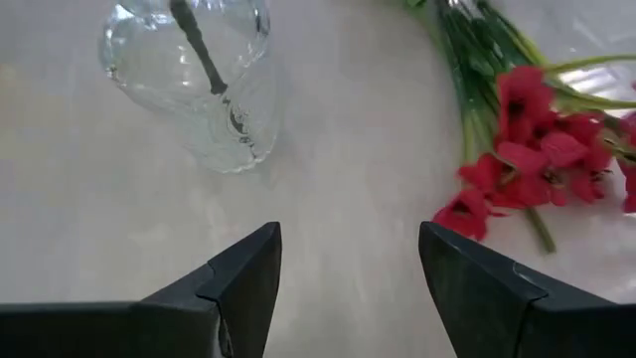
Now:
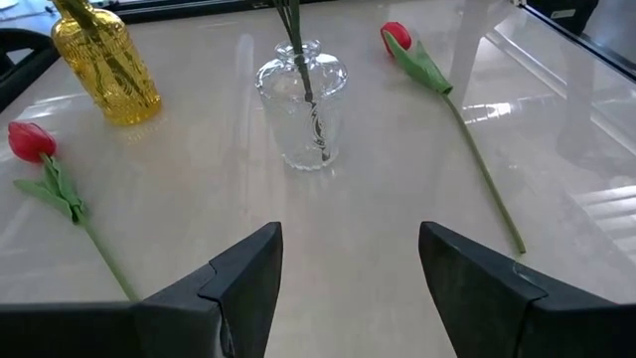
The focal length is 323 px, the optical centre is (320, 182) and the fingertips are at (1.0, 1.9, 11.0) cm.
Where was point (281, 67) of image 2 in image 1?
[147, 25]
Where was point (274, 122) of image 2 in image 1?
[161, 119]
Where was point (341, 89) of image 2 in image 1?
[265, 54]
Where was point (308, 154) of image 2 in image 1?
[231, 155]
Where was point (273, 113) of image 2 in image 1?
[154, 108]
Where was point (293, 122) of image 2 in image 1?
[194, 120]
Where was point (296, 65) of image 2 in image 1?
[176, 20]
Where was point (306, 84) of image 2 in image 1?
[204, 58]
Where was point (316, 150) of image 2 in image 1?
[241, 148]
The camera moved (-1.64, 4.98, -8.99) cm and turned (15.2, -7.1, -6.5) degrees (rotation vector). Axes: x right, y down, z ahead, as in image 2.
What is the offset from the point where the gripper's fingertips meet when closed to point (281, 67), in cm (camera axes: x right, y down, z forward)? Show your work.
Same point in image 1: (147, 25)
Lens distortion: small
With the camera's turn undone = (147, 25) rotated by (-15.2, 7.1, 6.5) degrees = (220, 112)
Parallax in x = 220 - 281 = -61 px
Pixels from centre = 220 - 320 = -100 px
Depth = (focal length * move right - pixels from centre * move ahead) / parallax = (323 * (-1.64) - (-100) * (-8.99)) / (-61) = (-529.72 - 899) / (-61) = -1428.72 / (-61) = 23.4 cm
Right of the camera = (x - centre x) * depth / focal length = (281 - 320) * 23.4 / 323 = -2.8 cm
Down from the camera = (y - centre y) * depth / focal length = (67 - 182) * 23.4 / 323 = -8.3 cm
From the fingertips = (right, down, depth) - fingertips = (-2.8, -8.3, 23.4) - (1.0, 1.9, 11.0) = (-3.8, -10.2, 12.4) cm
Between the fingers? no
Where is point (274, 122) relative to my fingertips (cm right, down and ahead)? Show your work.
Same point in image 1: (161, 119)
Lens distortion: small
With the camera's turn undone = (161, 119) rotated by (-15.2, 7.1, 6.5) degrees = (214, 192)
Parallax in y = 192 - 122 = 70 px
Pixels from centre = 192 - 182 = 10 px
Depth = (focal length * move down - pixels from centre * move ahead) / parallax = (323 * 4.98 - 10 * (-8.99)) / 70 = (1608.54 - (-89.9)) / 70 = 1698.44 / 70 = 24.3 cm
Right of the camera = (x - centre x) * depth / focal length = (274 - 320) * 24.3 / 323 = -3.5 cm
Down from the camera = (y - centre y) * depth / focal length = (122 - 182) * 24.3 / 323 = -4.5 cm
From the fingertips = (right, down, depth) - fingertips = (-3.5, -4.5, 24.3) - (1.0, 1.9, 11.0) = (-4.5, -6.4, 13.3) cm
Between the fingers? no
